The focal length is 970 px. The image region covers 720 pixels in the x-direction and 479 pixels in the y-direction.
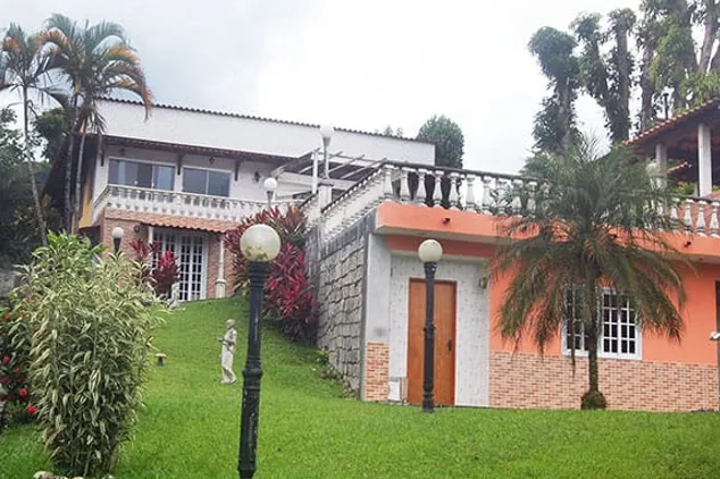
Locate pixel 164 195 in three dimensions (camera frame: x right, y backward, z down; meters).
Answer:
(-5.26, -26.50, -1.17)

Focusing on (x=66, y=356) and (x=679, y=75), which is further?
(x=679, y=75)

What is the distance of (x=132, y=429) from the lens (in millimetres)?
8422

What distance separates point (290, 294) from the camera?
18.0 meters

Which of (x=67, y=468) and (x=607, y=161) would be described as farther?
(x=607, y=161)

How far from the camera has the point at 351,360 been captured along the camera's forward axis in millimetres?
15242

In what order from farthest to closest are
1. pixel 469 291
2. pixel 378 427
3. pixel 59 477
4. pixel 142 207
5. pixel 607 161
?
pixel 142 207, pixel 469 291, pixel 607 161, pixel 378 427, pixel 59 477

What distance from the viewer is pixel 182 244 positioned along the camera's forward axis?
2711 centimetres

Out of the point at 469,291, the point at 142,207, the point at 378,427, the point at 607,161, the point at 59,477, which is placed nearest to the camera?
the point at 59,477

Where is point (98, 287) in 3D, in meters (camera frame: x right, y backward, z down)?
(-2.28, -8.59, 0.42)

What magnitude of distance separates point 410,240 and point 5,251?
21.1m

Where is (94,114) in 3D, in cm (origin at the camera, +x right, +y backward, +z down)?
(-670, -2507, -317)

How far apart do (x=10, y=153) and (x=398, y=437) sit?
25910 millimetres

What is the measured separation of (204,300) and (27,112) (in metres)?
6.48

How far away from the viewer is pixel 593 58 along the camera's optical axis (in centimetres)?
3069

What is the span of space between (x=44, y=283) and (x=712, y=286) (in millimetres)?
12242

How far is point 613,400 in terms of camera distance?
16.0m

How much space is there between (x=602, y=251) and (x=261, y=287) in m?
5.54

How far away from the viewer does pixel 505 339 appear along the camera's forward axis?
14.6 metres

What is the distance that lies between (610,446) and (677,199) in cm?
696

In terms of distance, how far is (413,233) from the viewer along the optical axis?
14900 mm

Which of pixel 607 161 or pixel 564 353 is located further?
pixel 564 353

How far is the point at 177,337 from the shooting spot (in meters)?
17.8
